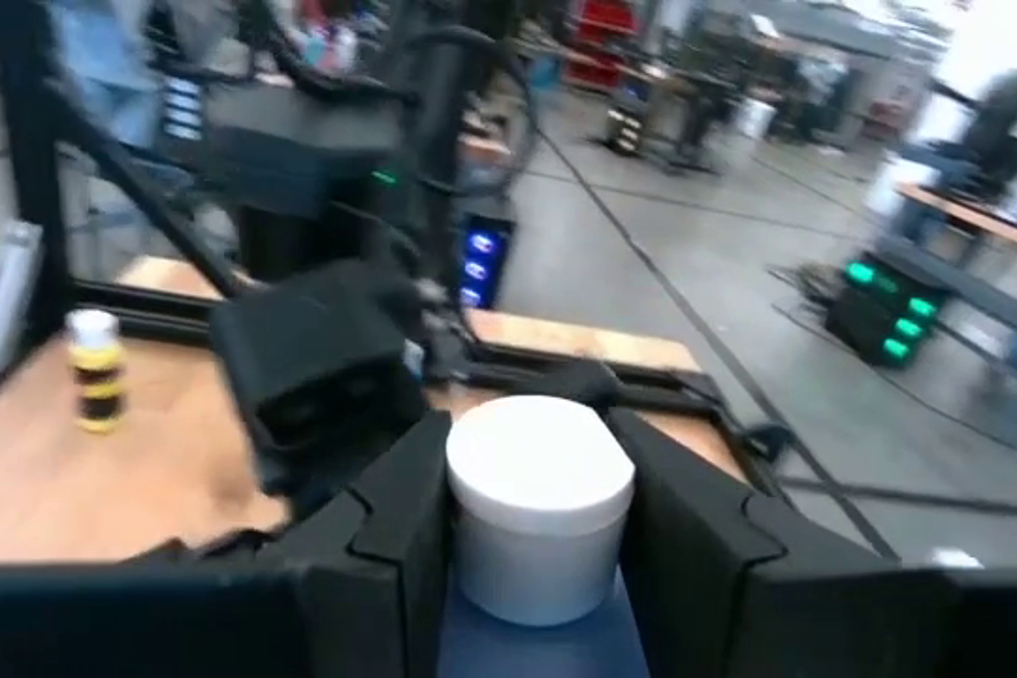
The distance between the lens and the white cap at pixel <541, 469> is 9 centimeters.
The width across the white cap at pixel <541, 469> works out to 3 centimeters.
